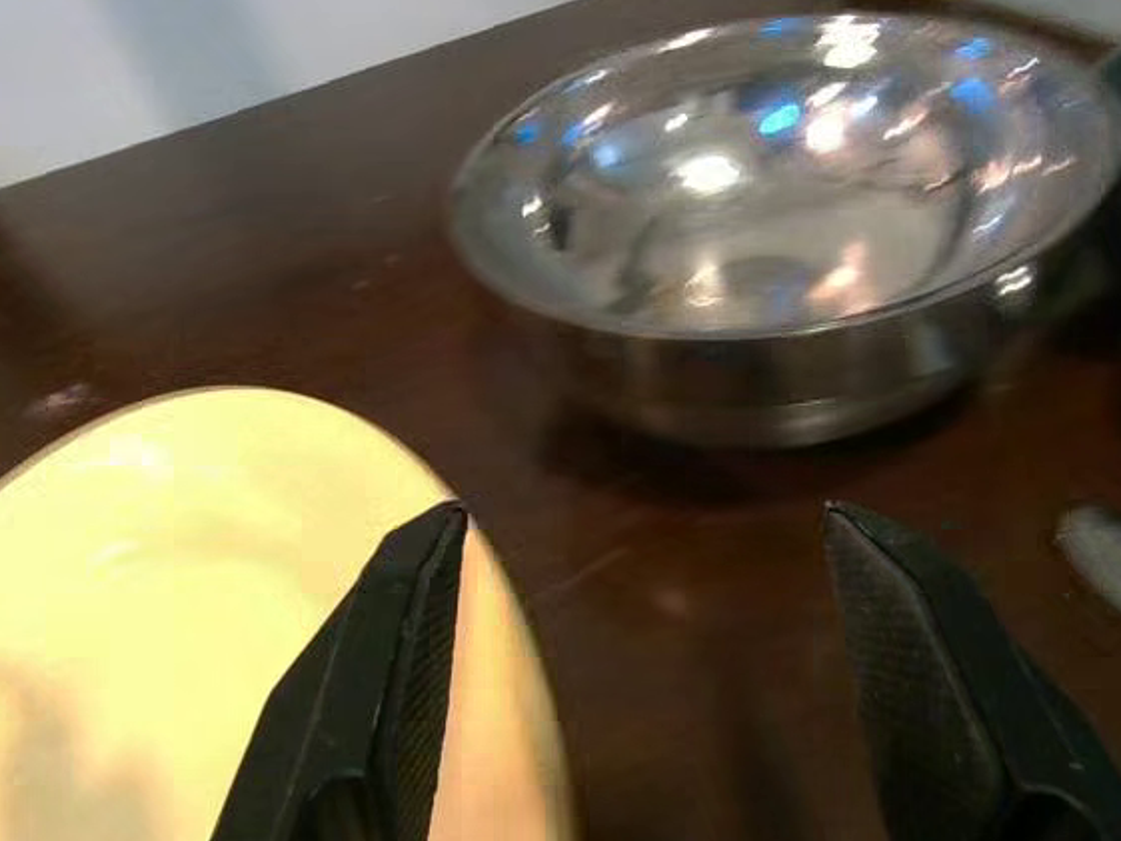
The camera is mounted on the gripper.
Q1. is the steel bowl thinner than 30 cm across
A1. yes

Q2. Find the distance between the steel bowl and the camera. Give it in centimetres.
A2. 23.1 cm

